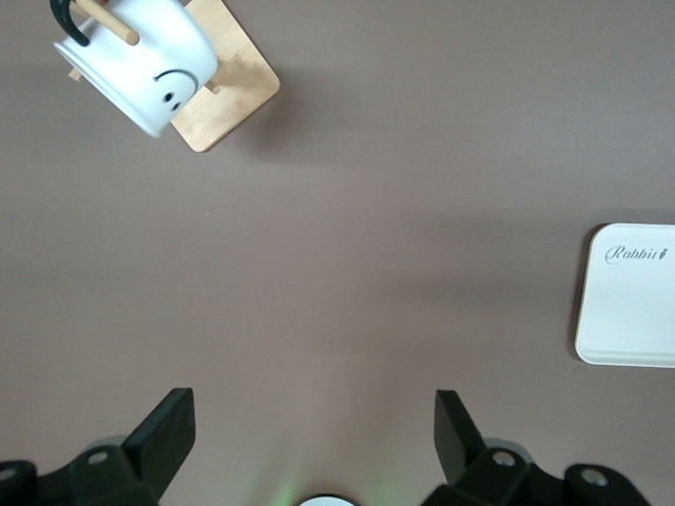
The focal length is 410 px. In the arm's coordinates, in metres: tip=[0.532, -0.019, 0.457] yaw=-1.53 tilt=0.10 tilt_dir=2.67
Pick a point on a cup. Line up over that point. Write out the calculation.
Cup: at (131, 58)
Where the gripper would land: (348, 245)
Gap right in the image ≈ -0.151 m
Gap up in the image ≈ 0.185 m
Image right, in the arm's axes = (cos(yaw), sin(yaw)) = (cos(-1.53), sin(-1.53)) = (0.041, -0.999)
Image up, in the arm's axes = (-sin(yaw), cos(yaw)) = (0.999, 0.041)
Move = gap right × image right + gap up × image up = -0.151 × (0.041, -0.999) + 0.185 × (0.999, 0.041) = (0.179, 0.158) m
Target = tip + move = (0.532, -0.019) + (0.179, 0.158) = (0.711, 0.139) m
Distance to move = √(0.179² + 0.158²) = 0.239 m
Already lined up (within 0.02 m)? 0.239 ≥ 0.02, so no
